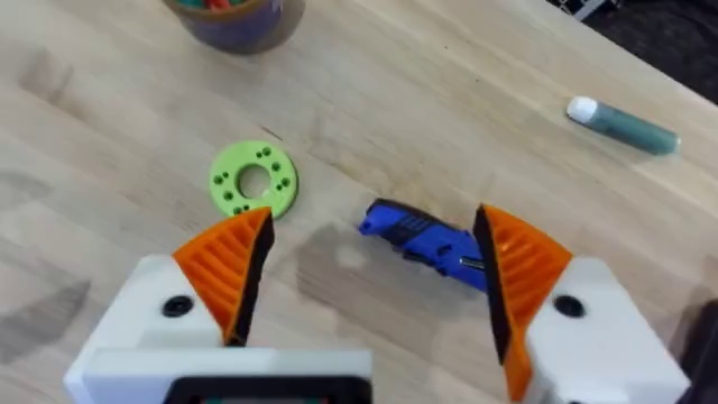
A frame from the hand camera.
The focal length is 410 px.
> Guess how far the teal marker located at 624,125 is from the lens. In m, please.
About 0.478 metres.
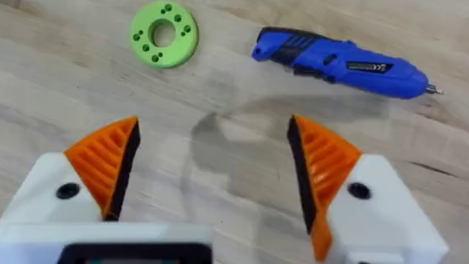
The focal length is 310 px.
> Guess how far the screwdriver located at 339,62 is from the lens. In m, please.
About 0.346 metres.
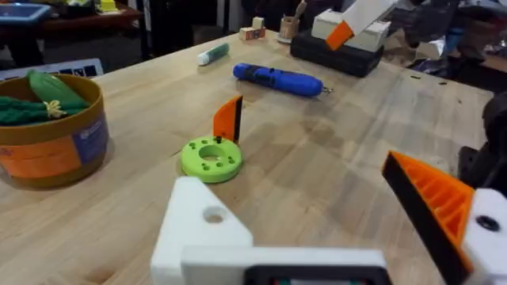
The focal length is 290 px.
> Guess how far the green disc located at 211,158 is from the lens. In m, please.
About 0.435 metres.
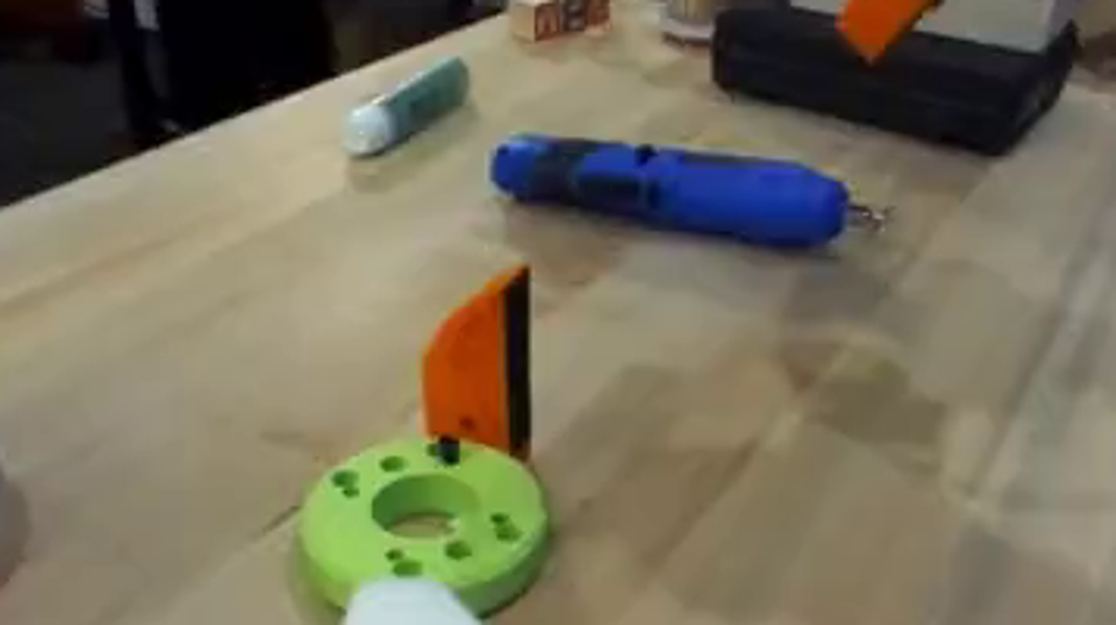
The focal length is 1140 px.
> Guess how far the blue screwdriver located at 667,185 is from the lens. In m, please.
About 0.631 metres.
